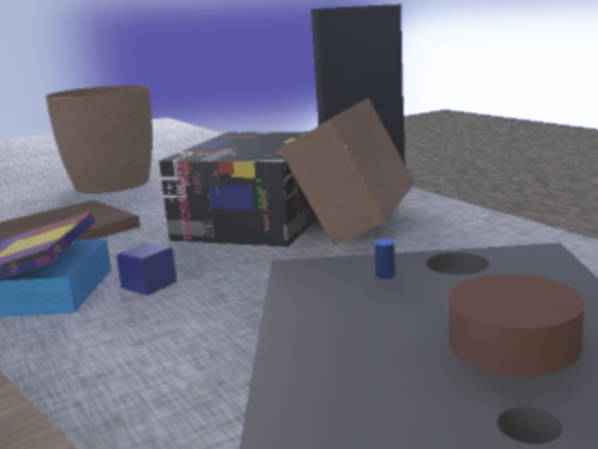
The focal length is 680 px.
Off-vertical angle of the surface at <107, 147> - 7°
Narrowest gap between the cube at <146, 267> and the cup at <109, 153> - 8.6 inches
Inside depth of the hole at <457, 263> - 0.4 inches
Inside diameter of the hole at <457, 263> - 1.2 inches
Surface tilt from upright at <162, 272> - 0°
